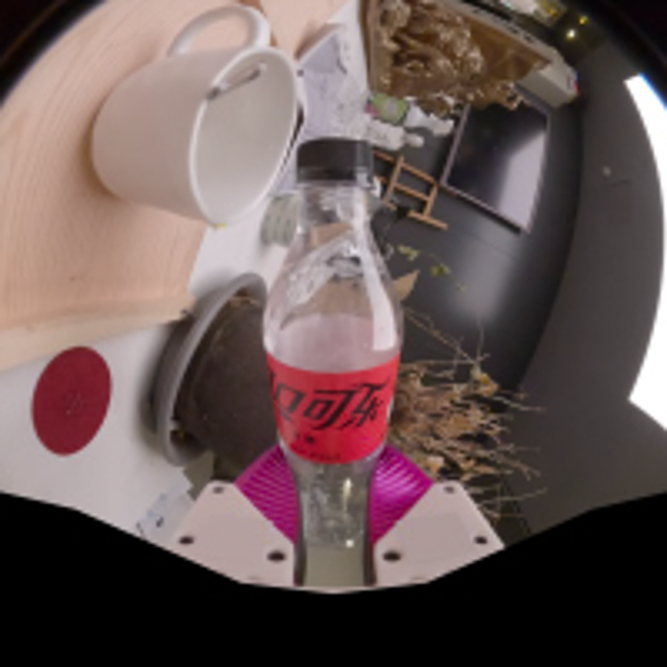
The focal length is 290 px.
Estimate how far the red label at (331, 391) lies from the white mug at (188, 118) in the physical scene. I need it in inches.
4.1 inches

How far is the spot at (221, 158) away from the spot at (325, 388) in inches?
5.9 inches

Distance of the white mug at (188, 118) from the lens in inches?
2.6 inches

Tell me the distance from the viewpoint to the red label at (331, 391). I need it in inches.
3.6 inches

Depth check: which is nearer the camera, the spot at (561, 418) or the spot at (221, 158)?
The spot at (221, 158)

